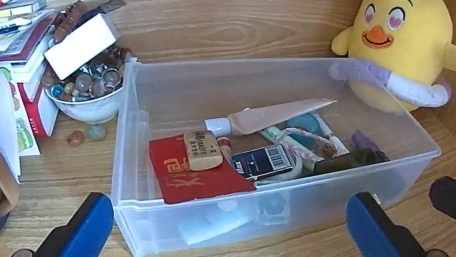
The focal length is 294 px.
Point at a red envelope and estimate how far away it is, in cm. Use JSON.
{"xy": [196, 181], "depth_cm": 18.1}
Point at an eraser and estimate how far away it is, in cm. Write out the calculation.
Pixel: (204, 150)
Opposite edges: (186, 153), (218, 146)
Apparent size = sqrt((218 - 186)^2 + (153 - 146)^2) = 33 px
Actual size ≈ 2.4 cm
Depth = focal length * actual size / apparent size = 294 * 2.4 / 33 = 21.4 cm
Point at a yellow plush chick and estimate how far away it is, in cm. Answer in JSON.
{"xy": [402, 53], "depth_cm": 29.1}
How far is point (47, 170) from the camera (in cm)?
25.1
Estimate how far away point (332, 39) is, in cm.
42.2
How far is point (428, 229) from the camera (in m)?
0.223
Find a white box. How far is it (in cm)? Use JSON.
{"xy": [77, 48], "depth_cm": 25.6}
